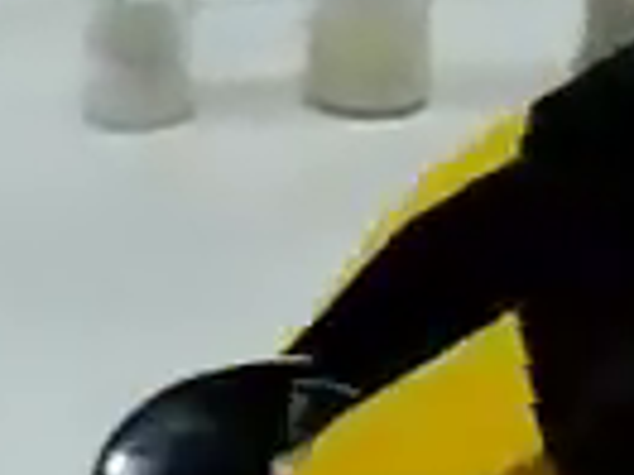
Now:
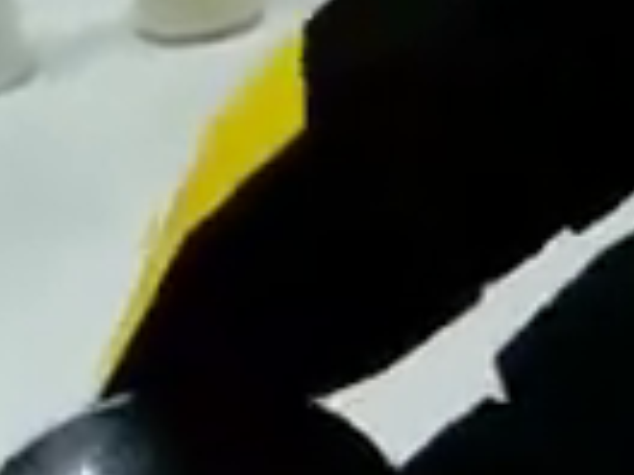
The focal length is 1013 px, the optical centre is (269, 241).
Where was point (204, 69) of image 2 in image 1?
[365, 143]
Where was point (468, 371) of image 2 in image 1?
out of view
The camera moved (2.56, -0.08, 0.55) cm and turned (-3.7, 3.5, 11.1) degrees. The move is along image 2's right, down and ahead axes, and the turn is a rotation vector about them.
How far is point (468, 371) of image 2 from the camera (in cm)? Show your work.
Same point in image 1: out of view, so can't triangulate
Depth ≈ 22.3 cm
